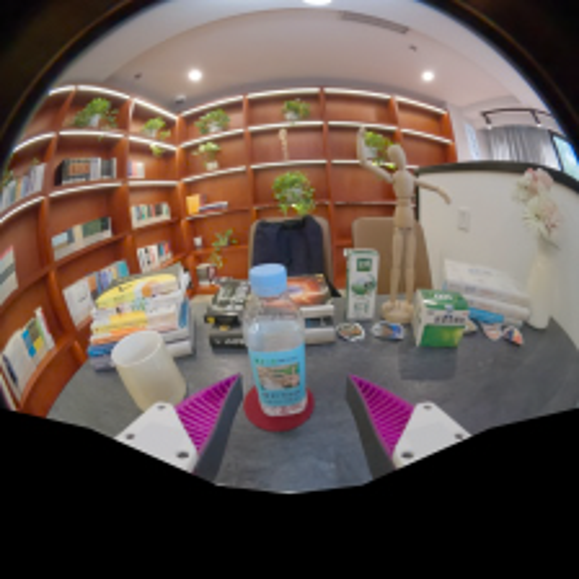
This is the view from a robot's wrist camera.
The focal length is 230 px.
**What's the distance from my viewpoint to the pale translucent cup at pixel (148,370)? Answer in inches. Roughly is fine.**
It's 8 in away.

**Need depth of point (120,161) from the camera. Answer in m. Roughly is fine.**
The depth is 1.16 m.

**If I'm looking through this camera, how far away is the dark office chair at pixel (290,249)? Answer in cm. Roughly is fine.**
99 cm, roughly.

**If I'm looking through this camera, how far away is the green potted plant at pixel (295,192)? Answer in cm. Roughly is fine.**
Looks like 201 cm.

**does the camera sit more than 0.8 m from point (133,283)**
No

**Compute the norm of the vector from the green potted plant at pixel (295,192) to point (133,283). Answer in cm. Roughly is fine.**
I get 189 cm.

